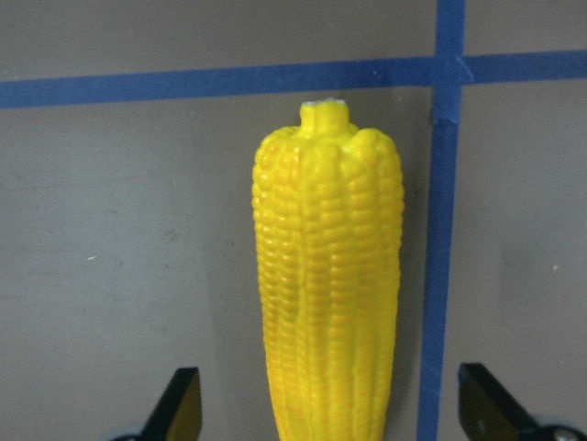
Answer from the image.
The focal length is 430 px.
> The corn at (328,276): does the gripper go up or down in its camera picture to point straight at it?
Move the hand up.
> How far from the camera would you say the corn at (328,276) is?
Its depth is about 128 mm.
